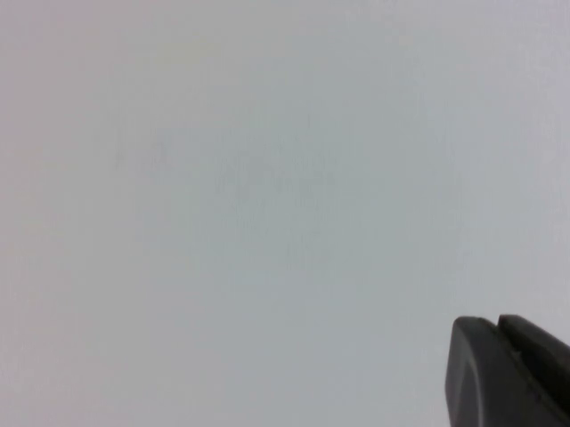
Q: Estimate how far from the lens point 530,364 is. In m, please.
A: About 0.093 m.
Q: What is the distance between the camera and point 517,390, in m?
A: It's 0.081 m away.
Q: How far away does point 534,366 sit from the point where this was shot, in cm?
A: Maybe 9.2 cm.
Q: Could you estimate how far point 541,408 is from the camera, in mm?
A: It's roughly 76 mm from the lens.
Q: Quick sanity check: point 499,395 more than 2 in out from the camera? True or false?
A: True.
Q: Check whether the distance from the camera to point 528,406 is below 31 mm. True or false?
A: False.
